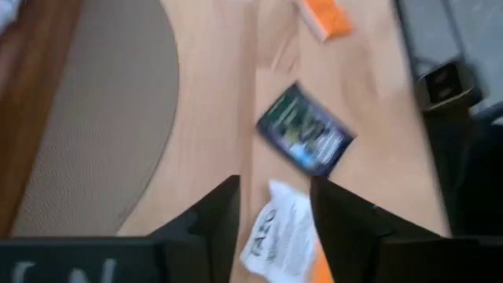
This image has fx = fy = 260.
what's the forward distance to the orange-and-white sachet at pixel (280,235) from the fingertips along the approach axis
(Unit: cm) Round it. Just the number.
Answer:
5
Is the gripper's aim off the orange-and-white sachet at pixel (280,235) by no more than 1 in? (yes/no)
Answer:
No
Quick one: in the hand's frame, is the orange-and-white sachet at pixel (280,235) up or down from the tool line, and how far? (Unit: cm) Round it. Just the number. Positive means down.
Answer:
7
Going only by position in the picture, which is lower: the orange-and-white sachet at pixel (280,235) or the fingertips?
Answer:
The orange-and-white sachet at pixel (280,235)
